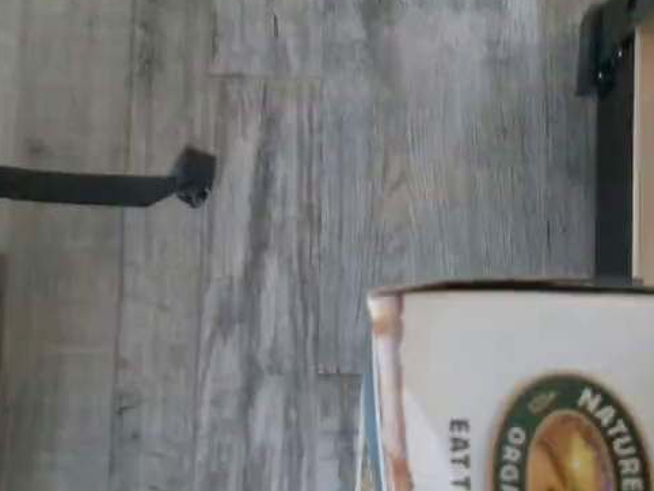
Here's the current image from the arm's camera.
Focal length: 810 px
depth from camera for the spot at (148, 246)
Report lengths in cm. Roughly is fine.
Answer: 49 cm
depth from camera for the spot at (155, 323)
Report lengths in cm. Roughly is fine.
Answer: 49 cm
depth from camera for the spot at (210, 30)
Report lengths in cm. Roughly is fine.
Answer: 51 cm
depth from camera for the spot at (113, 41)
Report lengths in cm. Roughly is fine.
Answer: 51 cm
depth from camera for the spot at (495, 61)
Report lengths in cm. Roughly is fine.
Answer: 50 cm
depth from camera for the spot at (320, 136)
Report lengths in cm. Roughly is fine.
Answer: 49 cm
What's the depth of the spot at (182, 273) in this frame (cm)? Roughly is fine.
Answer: 49 cm
